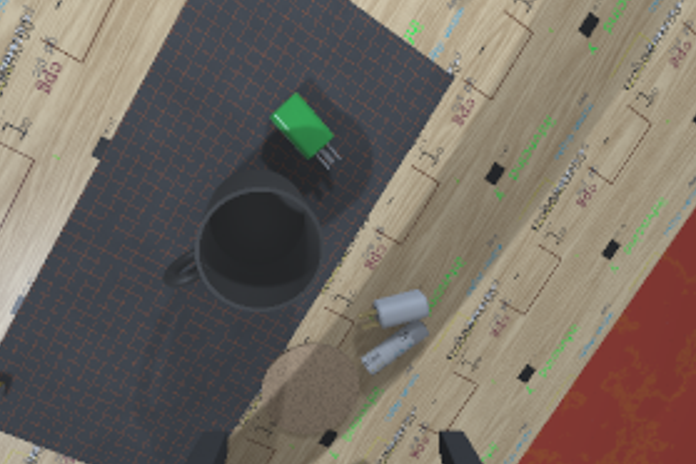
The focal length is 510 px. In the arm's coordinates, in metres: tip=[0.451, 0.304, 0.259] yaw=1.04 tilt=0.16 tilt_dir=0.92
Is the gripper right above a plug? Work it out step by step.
Plug: at (303, 128)
Spot straight below the gripper: (272, 210)
Error right in the picture ≈ 0.025 m
Error up in the picture ≈ 0.074 m
Picture right, in the arm's axes = (cos(yaw), sin(yaw)) = (cos(1.04), sin(1.04)) = (0.506, 0.862)
Picture up, in the arm's axes = (-sin(yaw), cos(yaw)) = (-0.862, 0.506)
Move = error right × picture right + error up × picture up = 0.025 × (0.506, 0.862) + 0.074 × (-0.862, 0.506) = (-0.051, 0.059) m
Target = tip + move = (0.451, 0.304) + (-0.051, 0.059) = (0.400, 0.363) m
Distance to move = √((-0.051)² + 0.059²) = 0.078 m
Lined up (within 0.02 m)? 0.078 ≥ 0.02, so no
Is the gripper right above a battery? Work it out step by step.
Battery: at (395, 345)
Spot straight below the gripper: (272, 210)
Error right in the picture ≈ 0.113 m
Error up in the picture ≈ -0.135 m
Picture right, in the arm's axes = (cos(yaw), sin(yaw)) = (cos(1.04), sin(1.04)) = (0.506, 0.862)
Picture up, in the arm's axes = (-sin(yaw), cos(yaw)) = (-0.862, 0.506)
Move = error right × picture right + error up × picture up = 0.113 × (0.506, 0.862) + (-0.135) × (-0.862, 0.506) = (0.174, 0.029) m
Target = tip + move = (0.451, 0.304) + (0.174, 0.029) = (0.625, 0.333) m
Distance to move = √(0.174² + 0.029²) = 0.176 m
Lined up (within 0.02 m)? 0.176 ≥ 0.02, so no
